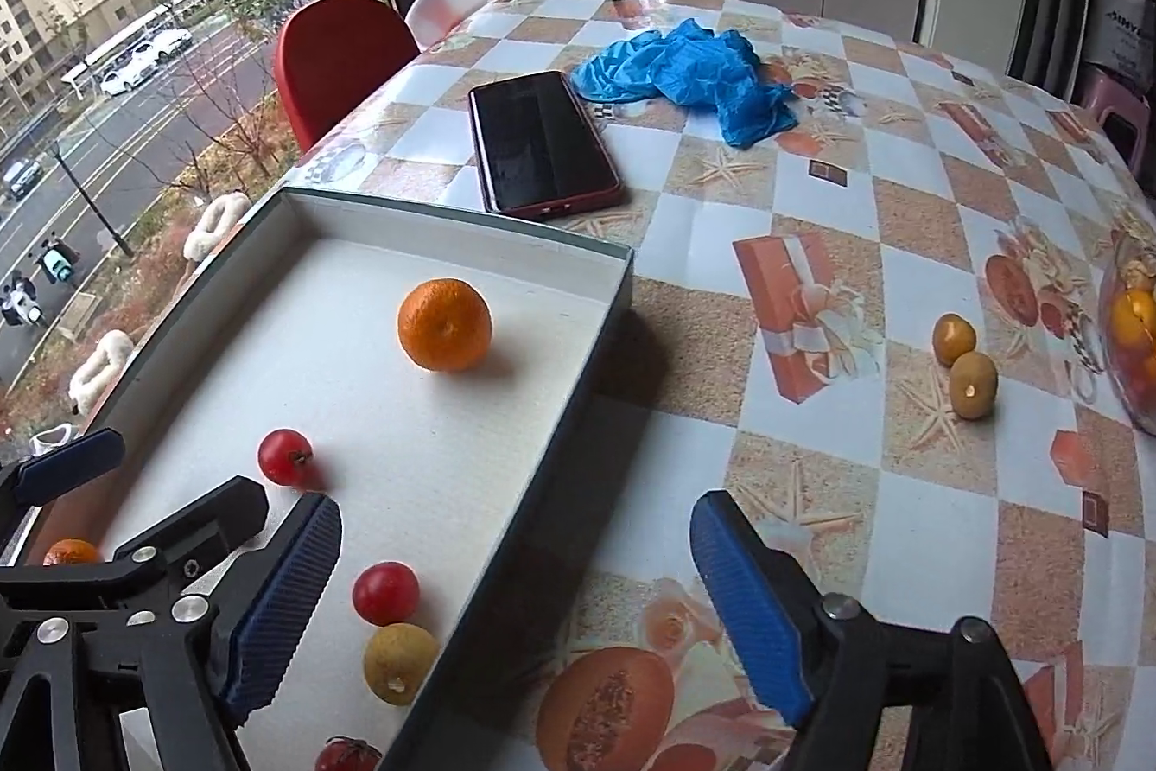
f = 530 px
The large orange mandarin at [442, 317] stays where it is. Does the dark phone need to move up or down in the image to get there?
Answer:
down
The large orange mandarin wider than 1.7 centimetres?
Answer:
yes
